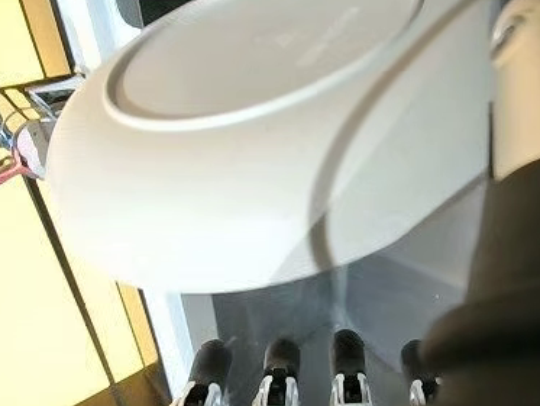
**Question:** Depth of the white plate at (275, 139) from the viewer? [cm]
**Answer:** 11.7cm

**Question:** Depth of pixel (58, 170) from the viewer? [cm]
**Answer:** 15.4cm

**Question:** Depth of pixel (313, 222) from the viewer? [cm]
**Answer:** 10.7cm

**Question:** Depth of pixel (104, 122) from the viewer? [cm]
**Answer:** 14.8cm

**Question:** Depth of pixel (239, 208) from the viewer? [cm]
**Answer:** 11.2cm

**Question:** Depth of pixel (306, 152) from the viewer? [cm]
**Answer:** 11.3cm

